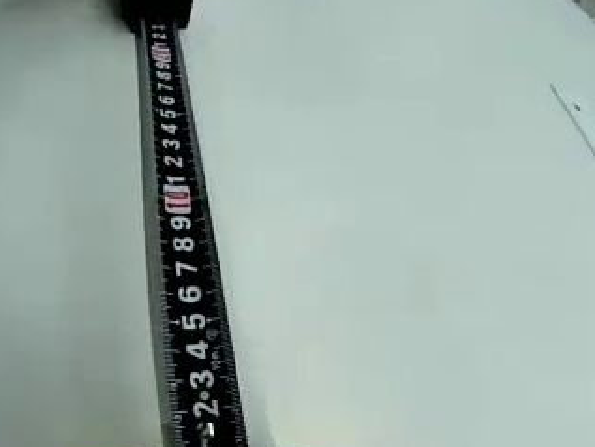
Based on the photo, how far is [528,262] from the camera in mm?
201

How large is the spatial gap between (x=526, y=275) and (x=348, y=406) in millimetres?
129

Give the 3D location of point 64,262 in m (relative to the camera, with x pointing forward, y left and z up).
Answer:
(0.138, 0.092, -0.014)

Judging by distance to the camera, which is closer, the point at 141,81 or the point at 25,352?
the point at 25,352

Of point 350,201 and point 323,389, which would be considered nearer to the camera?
point 323,389

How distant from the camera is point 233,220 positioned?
0.543 feet

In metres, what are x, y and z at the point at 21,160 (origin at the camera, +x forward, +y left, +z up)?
(0.155, 0.129, 0.033)

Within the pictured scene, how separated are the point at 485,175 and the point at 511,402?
12.8cm

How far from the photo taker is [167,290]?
13.4 centimetres

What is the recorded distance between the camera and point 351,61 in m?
0.241

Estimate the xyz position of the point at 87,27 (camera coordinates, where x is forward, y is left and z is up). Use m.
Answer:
(0.211, 0.128, 0.133)

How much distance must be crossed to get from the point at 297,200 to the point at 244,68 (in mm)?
90

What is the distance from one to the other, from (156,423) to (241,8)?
0.836 ft

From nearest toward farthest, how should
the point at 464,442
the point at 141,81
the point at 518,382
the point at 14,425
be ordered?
the point at 14,425 → the point at 464,442 → the point at 518,382 → the point at 141,81

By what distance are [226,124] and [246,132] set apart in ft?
0.036

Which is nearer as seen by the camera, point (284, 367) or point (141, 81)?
point (284, 367)

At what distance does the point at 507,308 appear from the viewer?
7.15 inches

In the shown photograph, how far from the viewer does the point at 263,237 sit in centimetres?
16.5

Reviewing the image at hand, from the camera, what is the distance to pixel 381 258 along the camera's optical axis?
0.574 ft

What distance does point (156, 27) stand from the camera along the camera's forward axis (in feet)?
0.680

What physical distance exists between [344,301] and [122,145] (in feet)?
0.400

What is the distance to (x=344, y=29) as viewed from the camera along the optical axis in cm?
26.0

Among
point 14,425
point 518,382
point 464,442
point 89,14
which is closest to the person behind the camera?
point 14,425
